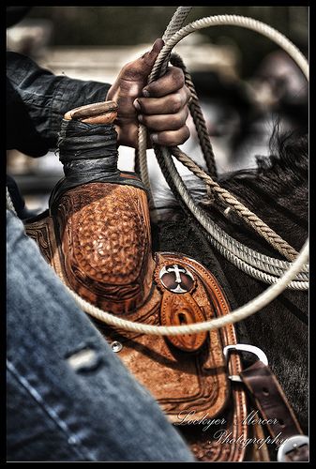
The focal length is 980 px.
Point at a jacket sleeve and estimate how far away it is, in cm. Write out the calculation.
Location: (41, 103)
Endpoints: (7, 139), (67, 77)
Apparent span = √((67 - 7)² + (139 - 77)²) = 86 px
True span ≈ 12.4 cm
Distance = focal length × true span / apparent span = 980 × 12.4 / 86 = 141.3 cm
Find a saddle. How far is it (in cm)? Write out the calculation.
Location: (143, 293)
Endpoints: (65, 115), (239, 459)
Apparent span = √((239 - 65)² + (459 - 115)²) = 386 px
True span ≈ 41.7 cm
Distance = focal length × true span / apparent span = 980 × 41.7 / 386 = 105.9 cm
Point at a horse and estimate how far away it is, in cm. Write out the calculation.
Location: (280, 216)
Endpoints: (241, 171), (303, 430)
Apparent span = √((303 - 241)² + (430 - 171)²) = 266 px
True span ≈ 32.8 cm
Distance = focal length × true span / apparent span = 980 × 32.8 / 266 = 120.8 cm
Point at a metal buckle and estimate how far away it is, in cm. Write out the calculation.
Location: (245, 349)
Endpoints: (226, 360), (263, 352)
Apparent span = √((263 - 226)² + (360 - 352)²) = 38 px
True span ≈ 4.2 cm
Distance = focal length × true span / apparent span = 980 × 4.2 / 38 = 108.3 cm
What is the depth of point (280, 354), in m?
1.136
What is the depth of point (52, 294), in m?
0.961
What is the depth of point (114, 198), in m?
1.081
